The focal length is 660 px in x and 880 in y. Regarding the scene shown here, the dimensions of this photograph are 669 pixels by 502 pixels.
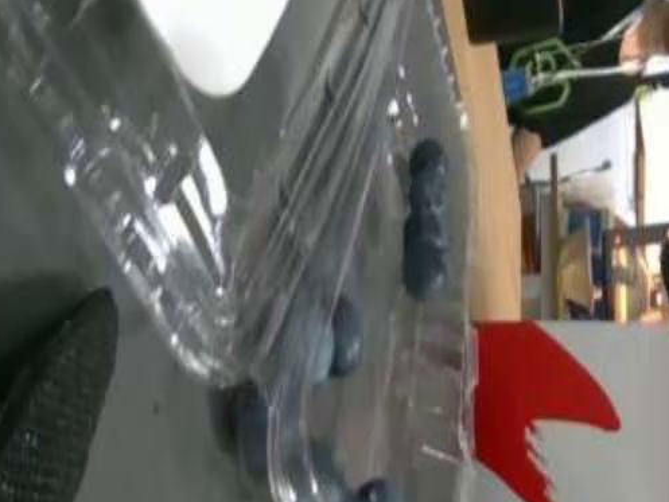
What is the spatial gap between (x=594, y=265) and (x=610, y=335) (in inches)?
47.88

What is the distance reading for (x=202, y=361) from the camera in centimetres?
14.7

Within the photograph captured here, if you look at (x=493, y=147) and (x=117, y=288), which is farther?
(x=493, y=147)

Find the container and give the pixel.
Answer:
(358, 372)

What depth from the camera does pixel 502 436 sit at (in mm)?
396

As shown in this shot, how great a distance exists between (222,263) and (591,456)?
28.5 cm

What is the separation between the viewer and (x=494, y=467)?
1.280ft

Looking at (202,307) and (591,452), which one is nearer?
(202,307)

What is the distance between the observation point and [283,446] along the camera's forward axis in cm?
16.9

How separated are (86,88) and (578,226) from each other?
1626 millimetres

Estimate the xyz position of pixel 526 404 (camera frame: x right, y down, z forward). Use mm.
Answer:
(115, 69, 398)

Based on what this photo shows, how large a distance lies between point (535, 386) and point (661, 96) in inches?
110.90

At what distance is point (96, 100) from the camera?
0.404ft

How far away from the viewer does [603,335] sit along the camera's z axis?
0.405 metres

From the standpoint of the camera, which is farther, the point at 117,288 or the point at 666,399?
the point at 666,399

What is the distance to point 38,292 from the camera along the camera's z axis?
0.108 m

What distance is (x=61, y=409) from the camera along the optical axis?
0.313 feet

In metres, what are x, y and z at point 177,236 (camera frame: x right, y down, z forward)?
(-0.035, -0.002, 0.143)
